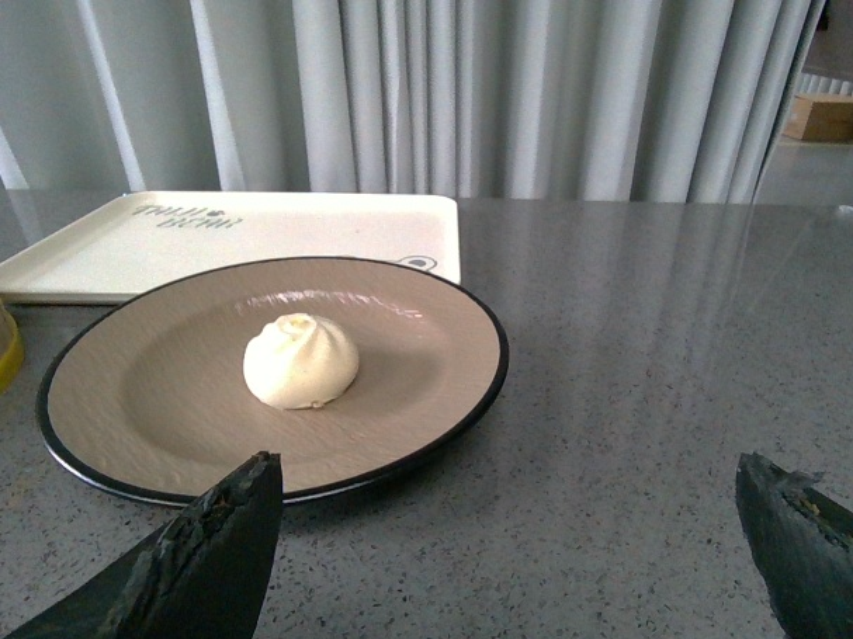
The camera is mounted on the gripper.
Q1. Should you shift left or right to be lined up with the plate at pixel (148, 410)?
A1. left

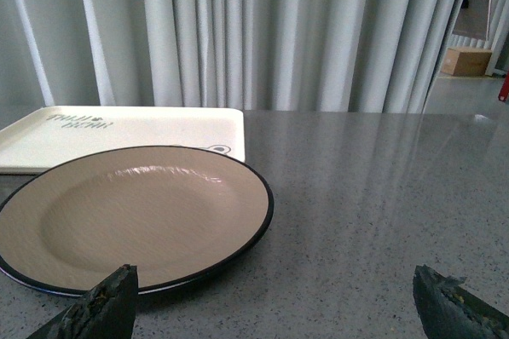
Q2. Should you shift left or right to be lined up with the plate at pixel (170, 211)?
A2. left

